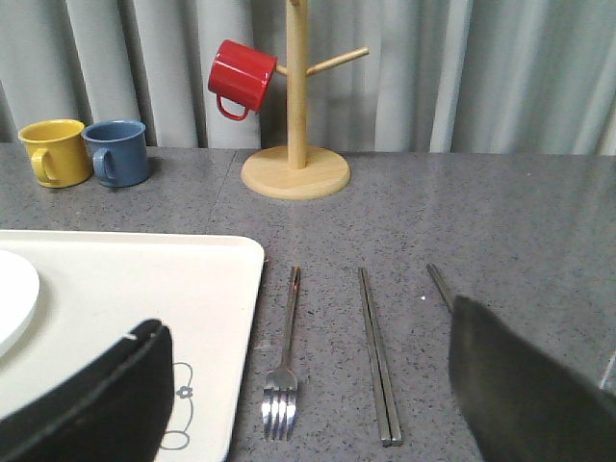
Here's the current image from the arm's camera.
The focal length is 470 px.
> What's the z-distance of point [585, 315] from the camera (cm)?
Approximately 42 centimetres.
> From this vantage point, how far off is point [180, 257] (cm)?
Around 48 centimetres.
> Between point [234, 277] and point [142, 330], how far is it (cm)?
Close to 35 centimetres.
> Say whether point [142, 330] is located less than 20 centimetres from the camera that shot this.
yep
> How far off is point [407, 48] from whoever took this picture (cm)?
The camera is 64 centimetres from point [407, 48].
